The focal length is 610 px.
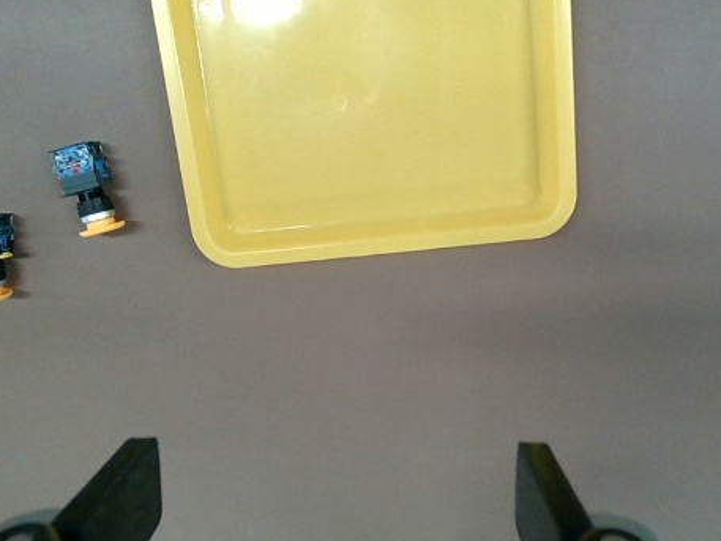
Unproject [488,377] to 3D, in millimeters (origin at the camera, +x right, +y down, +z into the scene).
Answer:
(123, 103, 590)

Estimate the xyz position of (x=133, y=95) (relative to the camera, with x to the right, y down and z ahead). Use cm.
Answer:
(-19.8, -15.3, 53.0)

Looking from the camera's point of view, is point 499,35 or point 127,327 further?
point 127,327

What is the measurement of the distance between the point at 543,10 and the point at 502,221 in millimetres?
179

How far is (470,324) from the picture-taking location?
1.885ft

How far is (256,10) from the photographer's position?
50.3 centimetres

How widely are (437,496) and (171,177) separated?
0.407m

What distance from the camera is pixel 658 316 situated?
22.20 inches

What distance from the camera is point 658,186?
1.738 feet

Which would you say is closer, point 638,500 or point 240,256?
point 240,256

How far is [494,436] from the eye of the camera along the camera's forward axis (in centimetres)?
60.7

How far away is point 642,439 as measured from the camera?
601mm

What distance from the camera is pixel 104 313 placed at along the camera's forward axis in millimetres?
589

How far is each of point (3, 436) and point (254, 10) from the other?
48.6 centimetres

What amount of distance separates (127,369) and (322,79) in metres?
0.335

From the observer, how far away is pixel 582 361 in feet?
1.904

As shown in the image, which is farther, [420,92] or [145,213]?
[145,213]

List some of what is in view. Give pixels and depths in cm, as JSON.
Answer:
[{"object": "yellow tray", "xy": [365, 90], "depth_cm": 51.8}]
